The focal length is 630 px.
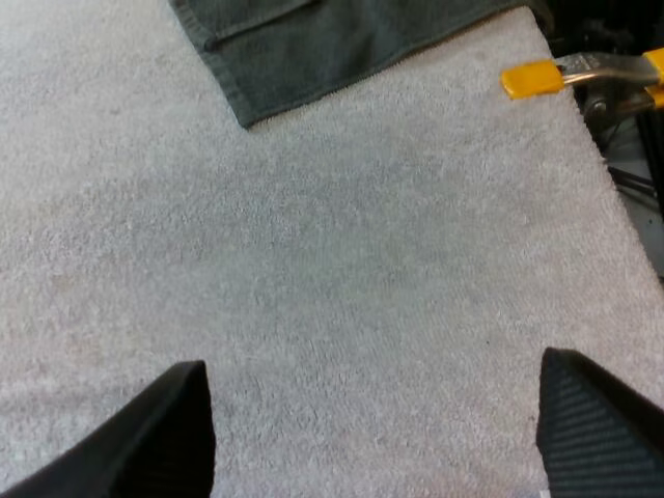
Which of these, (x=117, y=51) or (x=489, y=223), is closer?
(x=489, y=223)

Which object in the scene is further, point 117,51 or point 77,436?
point 117,51

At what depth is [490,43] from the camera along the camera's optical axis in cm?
42.8

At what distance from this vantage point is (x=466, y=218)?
351 mm

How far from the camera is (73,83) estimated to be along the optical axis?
46.5cm

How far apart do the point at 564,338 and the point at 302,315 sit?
0.133 m

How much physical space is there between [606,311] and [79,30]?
17.18 inches

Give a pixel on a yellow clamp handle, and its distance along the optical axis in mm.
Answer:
[531,78], 399 mm

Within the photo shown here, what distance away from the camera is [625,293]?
12.20 inches

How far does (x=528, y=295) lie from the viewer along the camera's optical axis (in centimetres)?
32.2

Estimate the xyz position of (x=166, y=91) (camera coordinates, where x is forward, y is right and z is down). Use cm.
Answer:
(44.5, -12.1, -11.7)

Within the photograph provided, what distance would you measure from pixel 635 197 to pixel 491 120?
752mm

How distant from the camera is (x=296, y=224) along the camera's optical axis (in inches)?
14.48

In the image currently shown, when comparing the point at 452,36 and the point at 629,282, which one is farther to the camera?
the point at 452,36

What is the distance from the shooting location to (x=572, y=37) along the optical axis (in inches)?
38.20

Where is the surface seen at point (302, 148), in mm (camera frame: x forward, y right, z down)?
(398, -23, -69)

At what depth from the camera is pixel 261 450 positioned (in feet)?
0.997

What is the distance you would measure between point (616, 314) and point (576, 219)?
0.059 metres
